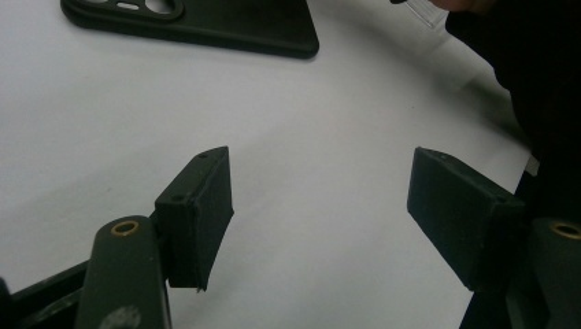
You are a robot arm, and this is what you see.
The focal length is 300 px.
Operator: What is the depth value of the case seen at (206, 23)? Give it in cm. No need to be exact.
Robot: 19
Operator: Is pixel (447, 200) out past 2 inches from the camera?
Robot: yes
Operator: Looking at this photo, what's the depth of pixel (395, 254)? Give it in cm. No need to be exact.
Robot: 18
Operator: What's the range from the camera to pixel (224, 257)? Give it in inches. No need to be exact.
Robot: 6
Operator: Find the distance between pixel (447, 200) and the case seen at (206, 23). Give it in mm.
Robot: 180
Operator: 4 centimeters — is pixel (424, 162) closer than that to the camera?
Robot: no
